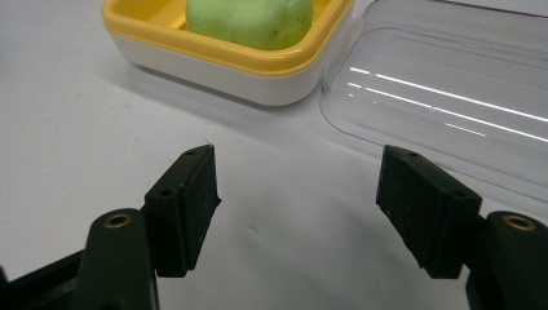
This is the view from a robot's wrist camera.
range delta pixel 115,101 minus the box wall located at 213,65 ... 3.1cm
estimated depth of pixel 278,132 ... 14.3cm
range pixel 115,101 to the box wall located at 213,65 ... 7.3cm
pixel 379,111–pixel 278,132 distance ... 5.3cm
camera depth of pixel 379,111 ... 14.4cm
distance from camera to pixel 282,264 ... 10.7cm
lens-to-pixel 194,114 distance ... 15.5cm
